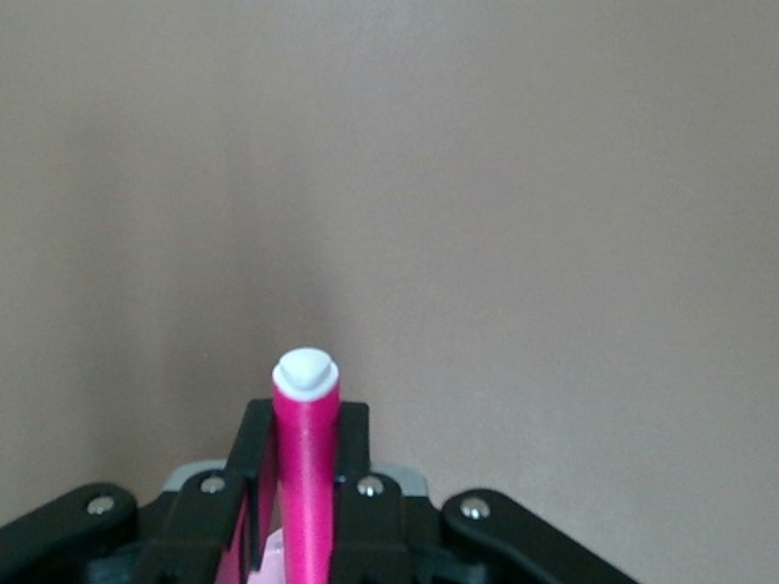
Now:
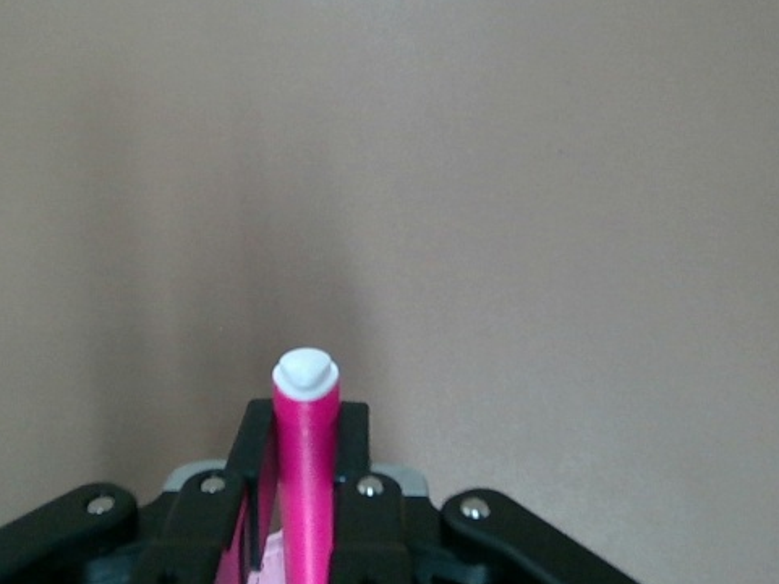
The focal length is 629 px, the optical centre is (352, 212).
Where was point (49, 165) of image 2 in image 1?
[47, 189]
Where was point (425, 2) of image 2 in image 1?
[394, 43]
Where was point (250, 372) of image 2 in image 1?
[233, 380]
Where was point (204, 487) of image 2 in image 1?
on the gripper
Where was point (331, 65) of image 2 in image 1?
[309, 99]
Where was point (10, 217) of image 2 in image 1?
[10, 237]
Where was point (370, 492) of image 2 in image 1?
on the gripper
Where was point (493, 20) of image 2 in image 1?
[456, 60]
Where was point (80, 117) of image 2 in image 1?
[76, 144]
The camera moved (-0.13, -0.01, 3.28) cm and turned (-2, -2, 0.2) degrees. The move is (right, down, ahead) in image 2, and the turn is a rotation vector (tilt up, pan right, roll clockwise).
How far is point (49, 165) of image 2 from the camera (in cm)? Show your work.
Same point in image 1: (47, 189)
Lens distortion: small
Corrected for the turn = (47, 189) rotated by (2, 2, -0.2) degrees = (73, 169)
Disparity in x = 73 - 49 = 24 px
Pixels from centre = 73 - 352 = -279 px
Depth = (focal length * move right - pixels from centre * move ahead) / disparity = (629 * (-0.13) - (-279) * 3.28) / 24 = (-81.77 - (-915.12)) / 24 = 833.35 / 24 = 34.7 cm
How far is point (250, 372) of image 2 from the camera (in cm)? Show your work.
Same point in image 1: (233, 380)
Lens distortion: small
Corrected for the turn = (233, 380) rotated by (2, 2, -0.2) degrees = (257, 356)
Disparity in y = 356 - 372 = -16 px
Pixels from centre = 356 - 212 = 144 px
Depth = (focal length * move down - pixels from centre * move ahead) / disparity = (629 * (-0.01) - 144 * 3.28) / (-16) = (-6.29 - 472.32) / (-16) = -478.61 / (-16) = 29.9 cm
